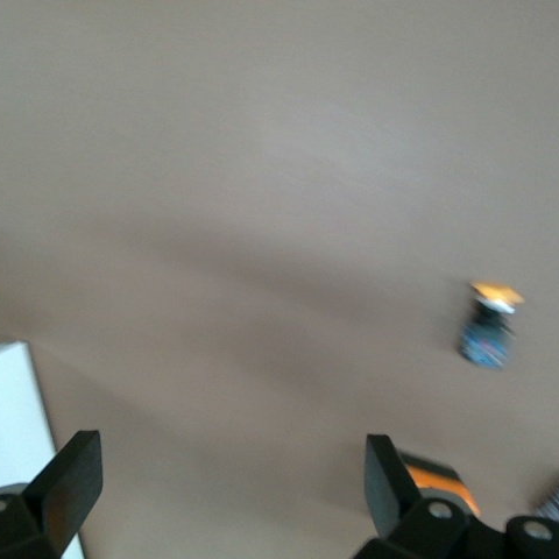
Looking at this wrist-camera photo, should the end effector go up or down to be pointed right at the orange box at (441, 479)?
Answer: down
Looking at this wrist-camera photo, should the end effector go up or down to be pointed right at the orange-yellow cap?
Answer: up
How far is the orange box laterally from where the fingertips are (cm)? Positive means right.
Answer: +20.0
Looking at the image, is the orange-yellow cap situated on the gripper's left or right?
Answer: right
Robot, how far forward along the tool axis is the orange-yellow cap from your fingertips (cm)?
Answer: 28.0
